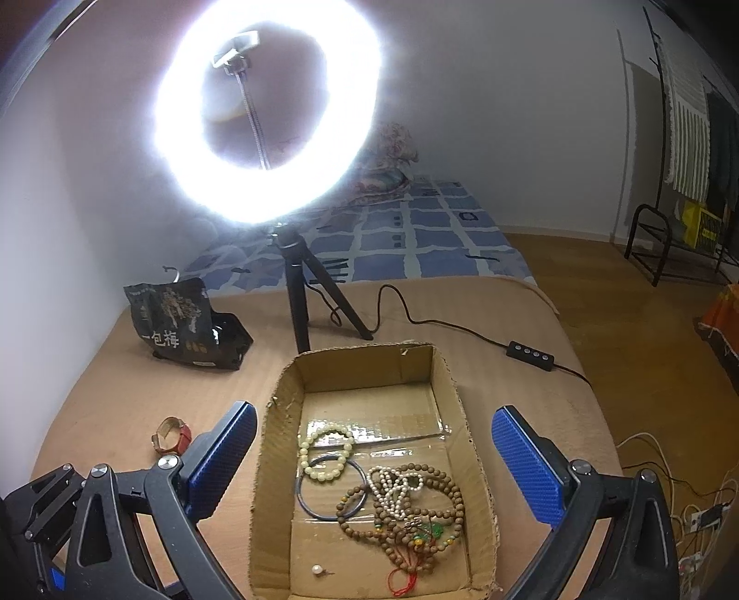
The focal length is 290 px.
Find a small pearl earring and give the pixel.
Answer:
[318, 570]

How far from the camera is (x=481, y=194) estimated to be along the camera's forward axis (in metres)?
1.381

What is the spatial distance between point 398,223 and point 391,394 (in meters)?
0.639

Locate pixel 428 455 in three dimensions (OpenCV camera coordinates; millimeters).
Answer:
(56, 134, 258)

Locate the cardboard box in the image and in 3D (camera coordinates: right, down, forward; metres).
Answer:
(273, 461), at (-0.090, 0.128, 0.225)

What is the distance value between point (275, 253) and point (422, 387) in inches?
23.20

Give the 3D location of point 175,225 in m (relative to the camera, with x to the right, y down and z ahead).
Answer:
(-0.655, -0.318, 0.745)

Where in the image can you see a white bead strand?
(395,484)

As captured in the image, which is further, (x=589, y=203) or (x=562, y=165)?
(x=589, y=203)

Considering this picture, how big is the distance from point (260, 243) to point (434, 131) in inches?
41.22

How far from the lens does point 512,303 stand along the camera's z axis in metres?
0.447

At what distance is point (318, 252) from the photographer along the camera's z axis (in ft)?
2.343

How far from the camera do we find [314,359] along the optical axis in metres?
0.312

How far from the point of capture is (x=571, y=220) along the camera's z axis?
137.3 cm

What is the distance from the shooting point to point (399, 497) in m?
0.216

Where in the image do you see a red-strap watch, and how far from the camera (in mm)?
(172,435), 296 mm

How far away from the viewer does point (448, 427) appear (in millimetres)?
265

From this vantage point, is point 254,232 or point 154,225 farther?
point 254,232

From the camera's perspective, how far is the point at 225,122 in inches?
8.82

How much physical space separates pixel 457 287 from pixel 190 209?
92.1cm
